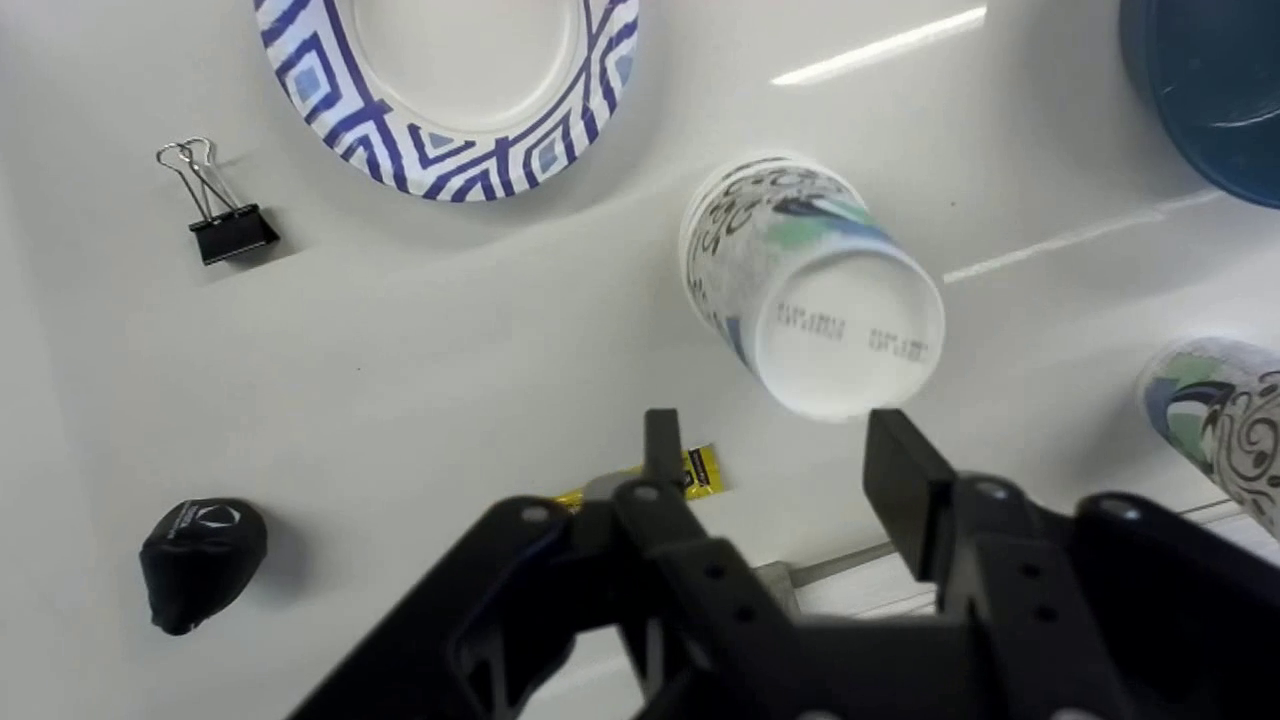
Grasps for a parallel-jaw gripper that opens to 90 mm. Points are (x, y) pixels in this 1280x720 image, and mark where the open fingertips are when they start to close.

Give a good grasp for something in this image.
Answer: [[139, 512], [269, 590]]

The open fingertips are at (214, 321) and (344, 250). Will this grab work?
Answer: No

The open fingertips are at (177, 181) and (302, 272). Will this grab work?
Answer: Yes

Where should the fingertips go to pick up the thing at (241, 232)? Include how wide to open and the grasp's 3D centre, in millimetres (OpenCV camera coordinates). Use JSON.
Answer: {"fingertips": [[212, 184], [259, 270]], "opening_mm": 43, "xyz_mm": [-195, -65, 351]}

